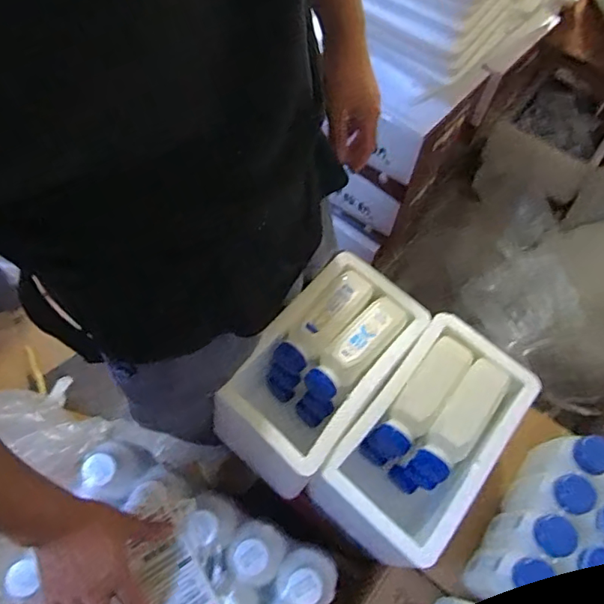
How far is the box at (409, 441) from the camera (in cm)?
64.6
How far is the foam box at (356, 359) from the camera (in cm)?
65.5
